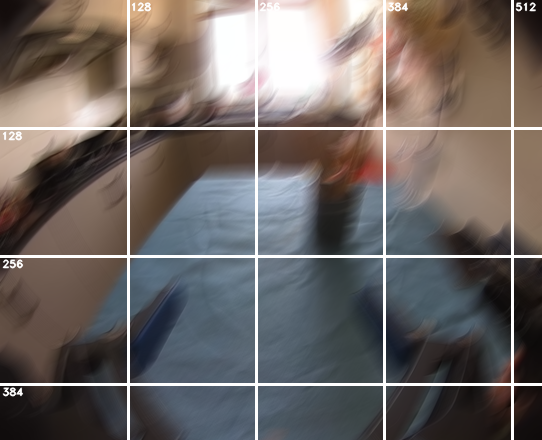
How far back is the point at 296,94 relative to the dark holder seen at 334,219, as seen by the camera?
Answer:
~1.41 meters
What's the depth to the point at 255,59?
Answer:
~1.54 meters
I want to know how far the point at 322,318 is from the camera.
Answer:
~0.24 meters
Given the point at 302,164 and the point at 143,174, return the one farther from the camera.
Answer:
The point at 302,164
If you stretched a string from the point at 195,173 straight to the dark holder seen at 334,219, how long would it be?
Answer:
~1.56 meters
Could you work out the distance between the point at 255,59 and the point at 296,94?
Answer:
~0.55 meters
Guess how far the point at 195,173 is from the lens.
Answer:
~1.63 meters
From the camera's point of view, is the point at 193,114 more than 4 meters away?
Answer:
Nope
